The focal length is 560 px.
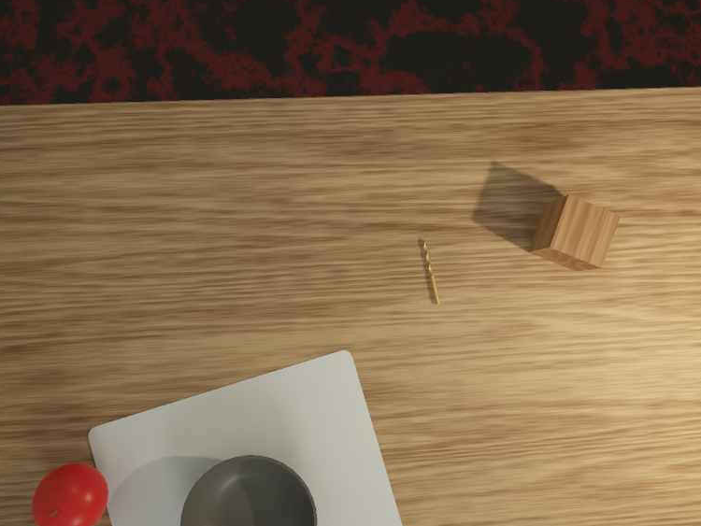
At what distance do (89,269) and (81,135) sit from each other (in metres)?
0.144

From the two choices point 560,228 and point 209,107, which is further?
point 209,107

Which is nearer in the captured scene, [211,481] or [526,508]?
[211,481]

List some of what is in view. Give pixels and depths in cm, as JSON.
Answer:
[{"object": "block", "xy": [574, 234], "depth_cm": 56.1}]

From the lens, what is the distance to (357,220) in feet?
1.996

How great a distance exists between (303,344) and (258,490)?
15.7cm

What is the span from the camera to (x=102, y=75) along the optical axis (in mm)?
1518

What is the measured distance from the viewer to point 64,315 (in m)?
0.584

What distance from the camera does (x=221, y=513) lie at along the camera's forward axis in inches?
22.59

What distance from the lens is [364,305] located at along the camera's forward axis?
602mm

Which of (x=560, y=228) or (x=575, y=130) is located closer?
(x=560, y=228)

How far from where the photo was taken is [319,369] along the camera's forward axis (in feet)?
1.947

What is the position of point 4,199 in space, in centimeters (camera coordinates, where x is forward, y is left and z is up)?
(58.8, 36.5, 6.7)

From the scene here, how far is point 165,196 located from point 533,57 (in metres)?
1.336

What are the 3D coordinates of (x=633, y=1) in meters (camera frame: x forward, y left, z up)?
(1.622, -0.833, 0.770)

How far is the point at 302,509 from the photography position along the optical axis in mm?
567

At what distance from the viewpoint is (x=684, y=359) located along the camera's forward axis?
0.618 m

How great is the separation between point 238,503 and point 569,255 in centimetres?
42.3
